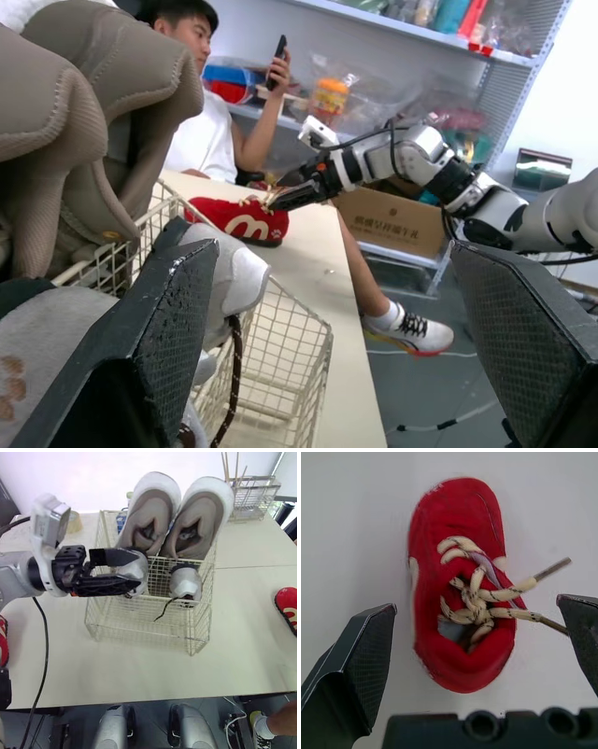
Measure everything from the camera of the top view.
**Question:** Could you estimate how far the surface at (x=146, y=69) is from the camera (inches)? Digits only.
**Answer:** 5.9

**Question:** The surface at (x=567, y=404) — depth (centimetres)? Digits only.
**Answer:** 6.0

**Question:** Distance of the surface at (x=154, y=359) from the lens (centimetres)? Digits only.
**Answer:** 6.4

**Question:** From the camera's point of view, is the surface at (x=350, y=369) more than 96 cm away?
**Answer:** nope

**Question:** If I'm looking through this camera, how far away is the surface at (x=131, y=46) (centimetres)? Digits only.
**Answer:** 14.8

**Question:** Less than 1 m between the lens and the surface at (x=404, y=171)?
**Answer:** yep

